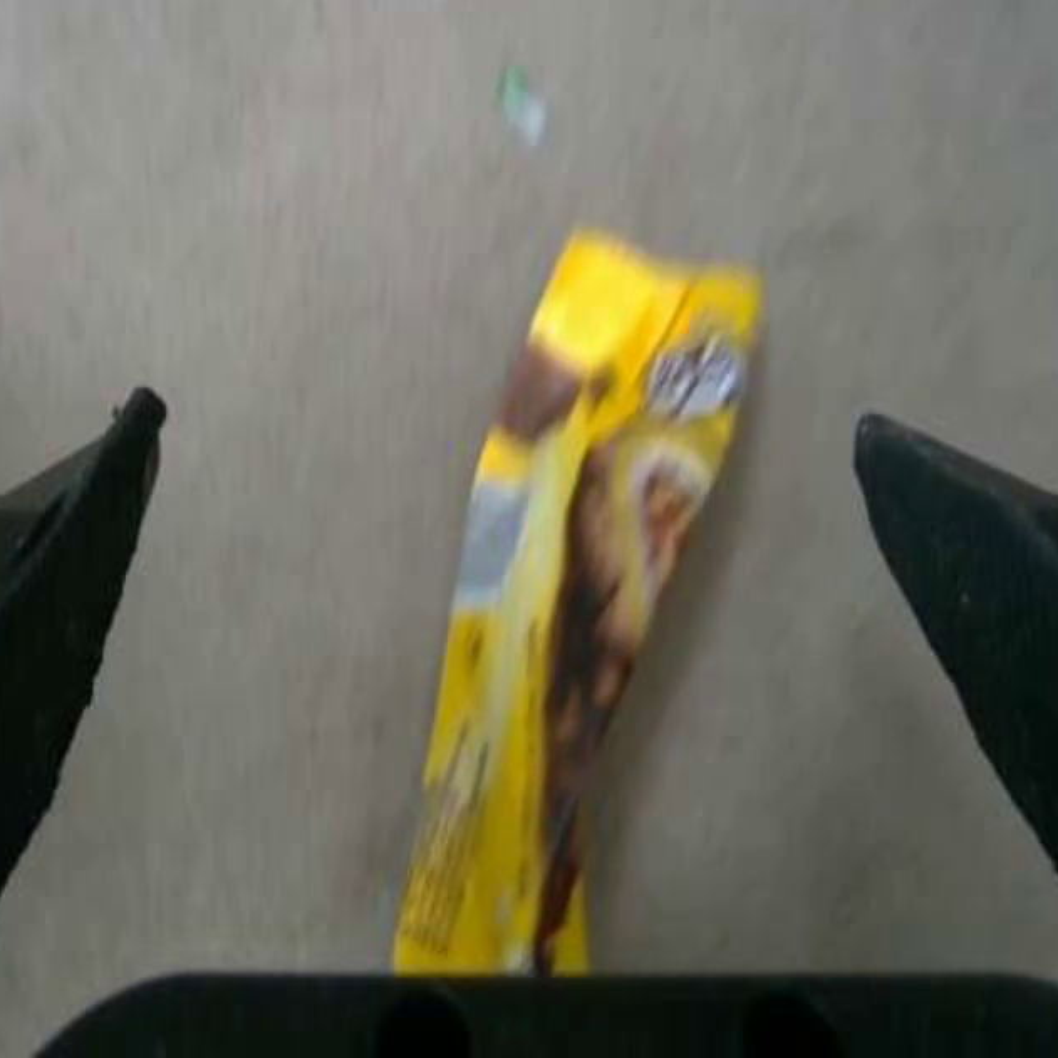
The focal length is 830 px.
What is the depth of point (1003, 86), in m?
0.246
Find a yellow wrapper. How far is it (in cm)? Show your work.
Position in the image: (607, 443)
Opposite edges: (456, 588), (643, 640)
Size in the image = √((643 - 456)² + (640 - 588)²) = 194 px
Real size ≈ 4.5 cm
Depth = focal length · real size / size in the image = 830 · 4.5 / 194 = 19.3 cm
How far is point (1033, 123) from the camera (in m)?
0.240
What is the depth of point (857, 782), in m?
0.188
